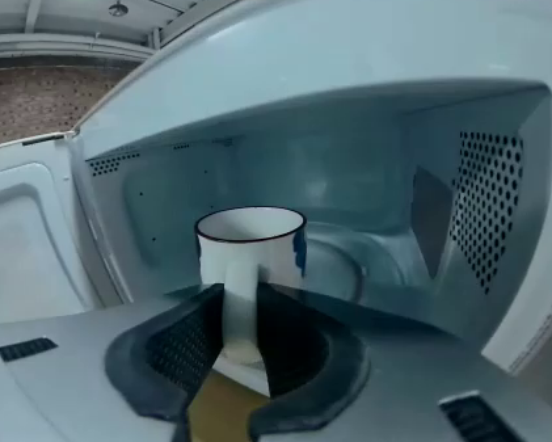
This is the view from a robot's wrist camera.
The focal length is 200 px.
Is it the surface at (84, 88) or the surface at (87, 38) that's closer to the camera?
The surface at (87, 38) is in front.

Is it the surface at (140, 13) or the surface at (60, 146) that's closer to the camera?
The surface at (60, 146) is in front.

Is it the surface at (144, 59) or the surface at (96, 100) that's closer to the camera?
The surface at (96, 100) is in front.

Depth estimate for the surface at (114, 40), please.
I'd estimate 1.57 m.

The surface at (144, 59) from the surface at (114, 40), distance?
It comes to 0.59 m.

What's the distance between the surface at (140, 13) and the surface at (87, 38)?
It's about 0.81 m.

